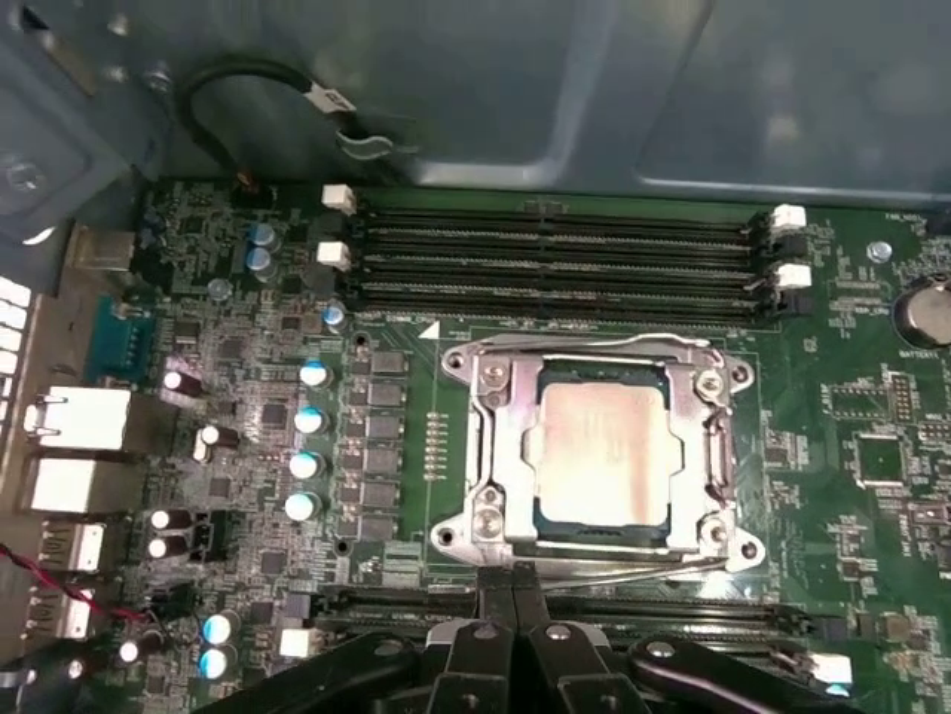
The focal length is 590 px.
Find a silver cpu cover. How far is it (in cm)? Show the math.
Location: (605, 454)
Endpoints: (467, 456), (733, 456)
Span in the image = 733 − 467 = 266 px
Physical span ≈ 8.3 cm
Distance = focal length × physical span / span in the image = 590 × 8.3 / 266 = 18.4 cm
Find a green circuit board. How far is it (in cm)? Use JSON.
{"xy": [843, 420], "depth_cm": 19.2}
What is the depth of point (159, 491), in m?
0.185
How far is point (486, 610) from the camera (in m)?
0.132
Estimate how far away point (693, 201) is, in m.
0.207
